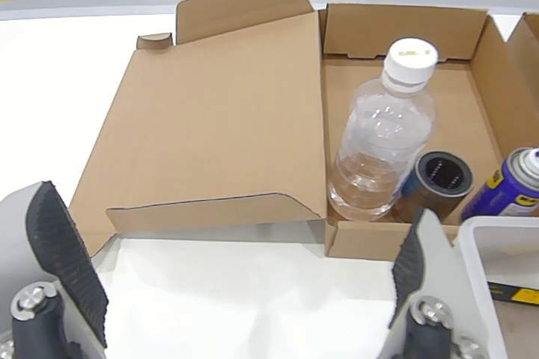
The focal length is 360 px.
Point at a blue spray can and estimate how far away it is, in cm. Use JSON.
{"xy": [517, 184], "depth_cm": 27.8}
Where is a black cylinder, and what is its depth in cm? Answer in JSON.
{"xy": [441, 181], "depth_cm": 32.4}
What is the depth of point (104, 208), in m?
0.38
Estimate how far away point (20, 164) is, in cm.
42.7
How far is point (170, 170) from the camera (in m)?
0.38
